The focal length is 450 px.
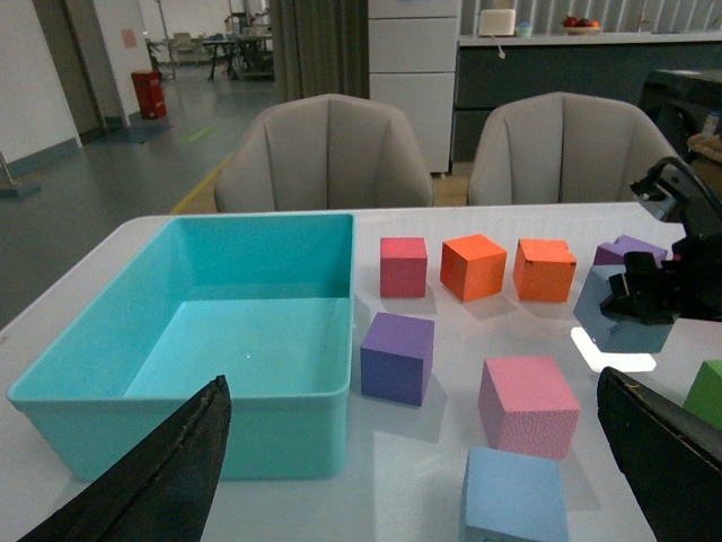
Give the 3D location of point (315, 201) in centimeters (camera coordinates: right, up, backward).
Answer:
(-10.8, 18.2, -107.4)

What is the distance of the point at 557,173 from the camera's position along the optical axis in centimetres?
103.1

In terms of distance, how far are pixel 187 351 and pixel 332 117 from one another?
0.71m

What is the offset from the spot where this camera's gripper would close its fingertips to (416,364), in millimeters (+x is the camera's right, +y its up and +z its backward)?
(40, -54, -291)

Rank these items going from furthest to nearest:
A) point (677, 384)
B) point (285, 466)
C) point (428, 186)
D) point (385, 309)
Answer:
point (428, 186) > point (385, 309) > point (677, 384) > point (285, 466)

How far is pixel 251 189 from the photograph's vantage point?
1.00m

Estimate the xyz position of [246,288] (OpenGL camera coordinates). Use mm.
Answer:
(-154, -14, -609)

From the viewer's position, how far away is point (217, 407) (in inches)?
3.64

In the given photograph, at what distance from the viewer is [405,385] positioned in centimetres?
41.1

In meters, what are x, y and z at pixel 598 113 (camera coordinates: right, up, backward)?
(0.536, 0.370, -1.005)

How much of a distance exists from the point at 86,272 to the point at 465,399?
0.59 meters

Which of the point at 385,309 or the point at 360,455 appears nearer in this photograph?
the point at 360,455

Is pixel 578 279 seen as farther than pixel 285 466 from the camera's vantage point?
Yes

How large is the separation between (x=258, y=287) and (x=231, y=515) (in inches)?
12.67

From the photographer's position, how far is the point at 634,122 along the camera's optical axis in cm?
98.6

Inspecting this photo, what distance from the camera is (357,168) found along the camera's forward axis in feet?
3.40

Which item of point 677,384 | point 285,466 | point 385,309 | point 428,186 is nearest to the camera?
point 285,466

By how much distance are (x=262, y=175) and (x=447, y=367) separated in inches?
27.94

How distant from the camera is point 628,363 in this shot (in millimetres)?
468

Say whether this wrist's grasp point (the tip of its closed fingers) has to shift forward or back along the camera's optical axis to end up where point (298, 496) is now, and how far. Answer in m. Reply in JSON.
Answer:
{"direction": "forward", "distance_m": 0.248}

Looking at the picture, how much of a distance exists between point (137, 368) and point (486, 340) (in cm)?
38.1

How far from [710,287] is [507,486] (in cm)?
22.3

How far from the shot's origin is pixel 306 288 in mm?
606

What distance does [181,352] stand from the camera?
502mm

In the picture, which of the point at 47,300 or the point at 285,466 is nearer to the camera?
the point at 285,466

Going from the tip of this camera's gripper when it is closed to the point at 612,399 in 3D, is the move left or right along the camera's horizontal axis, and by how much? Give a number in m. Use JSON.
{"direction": "right", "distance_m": 0.044}

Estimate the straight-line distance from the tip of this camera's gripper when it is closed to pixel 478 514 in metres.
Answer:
0.21
